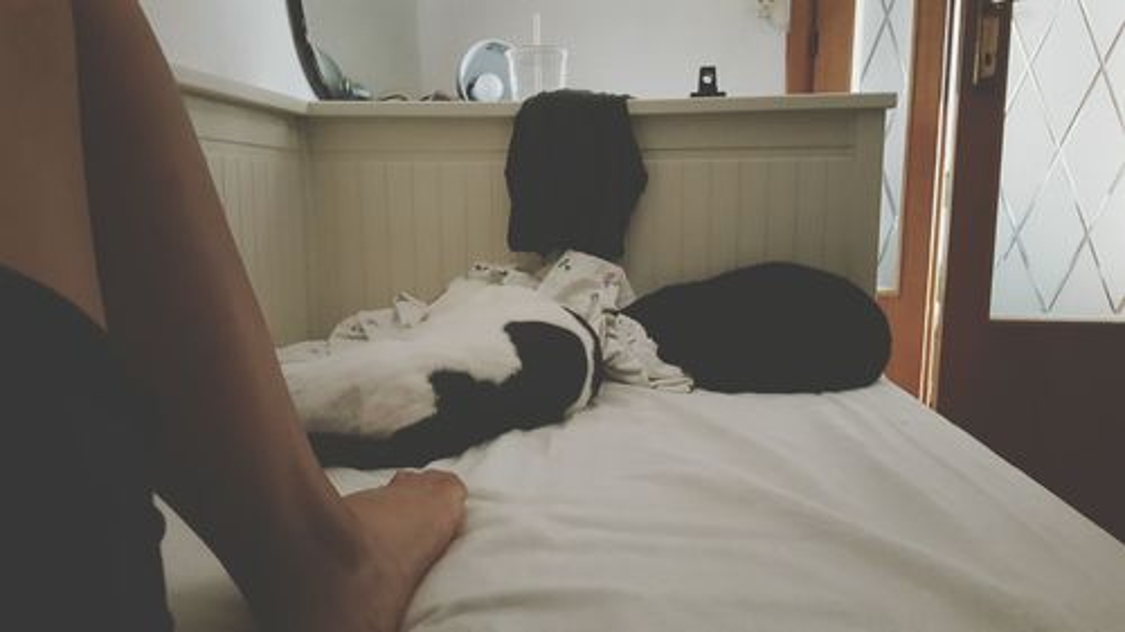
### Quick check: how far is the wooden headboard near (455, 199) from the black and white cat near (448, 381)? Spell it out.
Seventy centimetres.

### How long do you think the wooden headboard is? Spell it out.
One hundred eighteen centimetres.

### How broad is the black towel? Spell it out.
Twenty-five centimetres.

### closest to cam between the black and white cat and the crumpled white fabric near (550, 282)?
The black and white cat.

